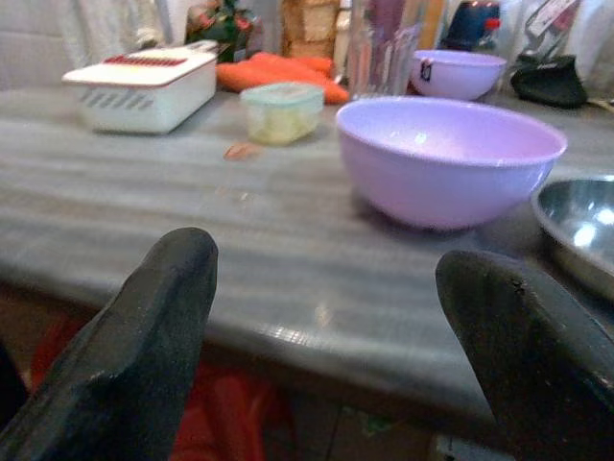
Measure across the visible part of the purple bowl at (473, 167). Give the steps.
Actual size ≈ 11.7 cm
Opposite edges: (340, 152), (546, 176)
Size in pixels = sqrt((546 - 340)^2 + (176 - 152)^2) = 207 px
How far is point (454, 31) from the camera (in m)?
0.646
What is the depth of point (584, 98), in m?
0.588
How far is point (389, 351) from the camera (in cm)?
16.8
